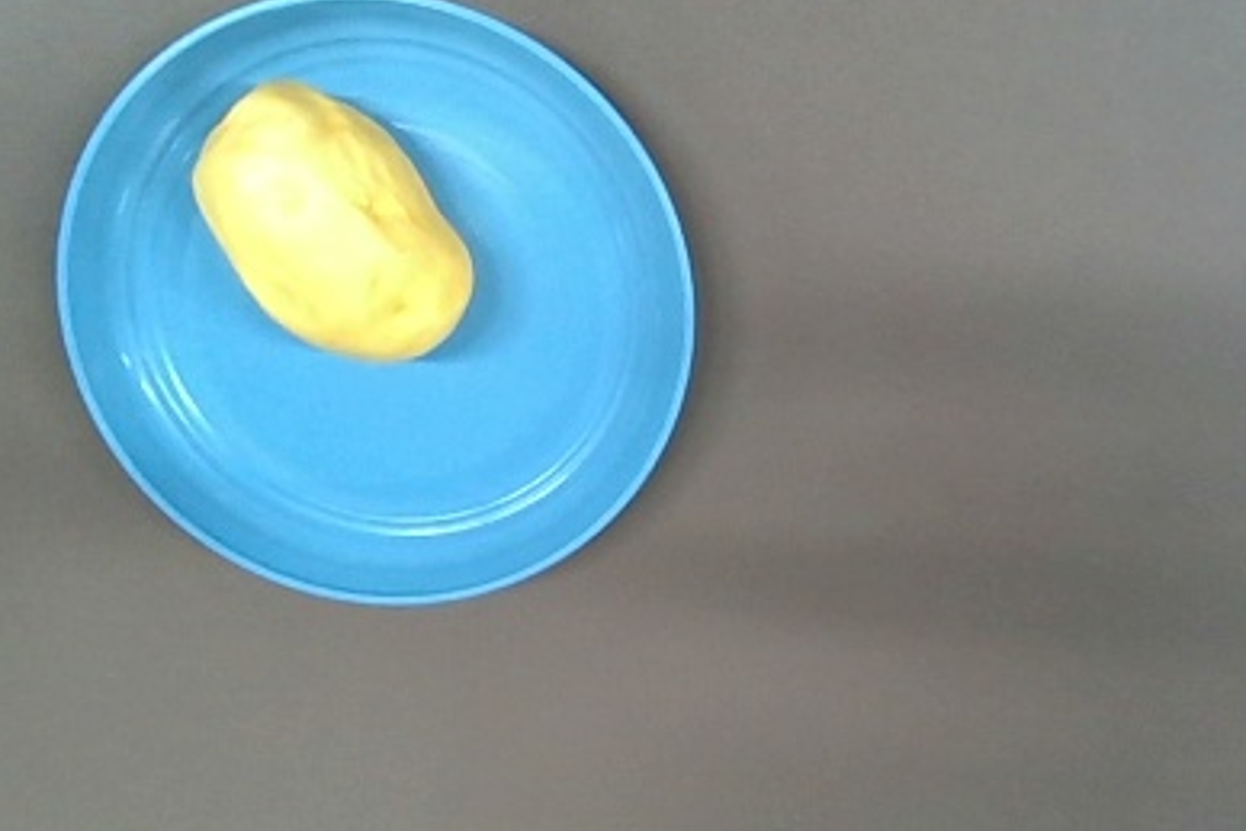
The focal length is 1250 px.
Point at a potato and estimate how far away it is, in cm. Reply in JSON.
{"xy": [332, 222], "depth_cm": 35.9}
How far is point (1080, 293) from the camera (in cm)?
43.6
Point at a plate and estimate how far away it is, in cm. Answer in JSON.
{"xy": [560, 476], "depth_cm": 43.0}
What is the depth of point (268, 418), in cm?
42.0
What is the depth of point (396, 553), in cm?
43.3
